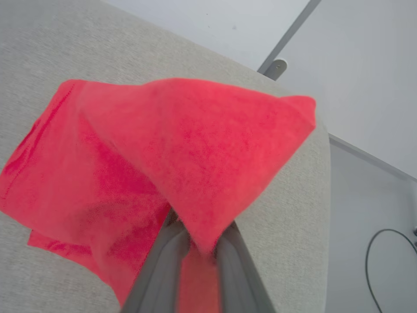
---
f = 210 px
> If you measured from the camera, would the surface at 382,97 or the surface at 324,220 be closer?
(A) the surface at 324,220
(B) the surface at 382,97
A
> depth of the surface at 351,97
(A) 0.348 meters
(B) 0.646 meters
B
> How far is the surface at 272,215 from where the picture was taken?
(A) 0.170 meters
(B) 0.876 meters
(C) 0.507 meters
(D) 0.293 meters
D
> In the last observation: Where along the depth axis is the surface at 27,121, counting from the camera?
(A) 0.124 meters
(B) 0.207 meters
B
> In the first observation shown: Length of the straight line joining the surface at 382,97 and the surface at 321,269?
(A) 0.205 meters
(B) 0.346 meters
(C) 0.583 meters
C
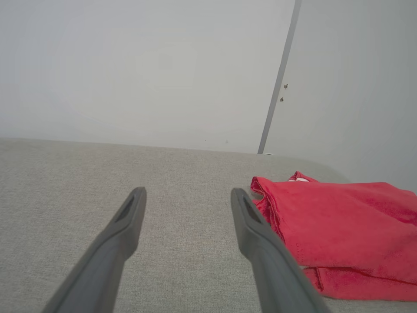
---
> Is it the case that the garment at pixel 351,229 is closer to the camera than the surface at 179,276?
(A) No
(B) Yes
A
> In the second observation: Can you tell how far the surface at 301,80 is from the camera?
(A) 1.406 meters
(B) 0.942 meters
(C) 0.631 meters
C
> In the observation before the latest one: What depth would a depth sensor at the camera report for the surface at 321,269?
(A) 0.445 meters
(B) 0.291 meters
B
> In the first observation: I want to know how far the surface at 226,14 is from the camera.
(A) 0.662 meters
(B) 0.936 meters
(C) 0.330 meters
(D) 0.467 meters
D
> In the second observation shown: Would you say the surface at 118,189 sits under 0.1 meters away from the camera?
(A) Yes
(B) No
B
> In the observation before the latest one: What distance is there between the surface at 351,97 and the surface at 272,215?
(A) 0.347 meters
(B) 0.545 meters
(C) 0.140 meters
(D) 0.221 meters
B
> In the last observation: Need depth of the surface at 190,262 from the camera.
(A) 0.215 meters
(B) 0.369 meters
A
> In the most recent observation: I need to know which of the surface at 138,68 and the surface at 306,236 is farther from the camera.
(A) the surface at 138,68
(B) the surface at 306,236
A
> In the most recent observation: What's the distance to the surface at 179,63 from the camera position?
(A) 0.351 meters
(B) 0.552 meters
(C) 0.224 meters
B
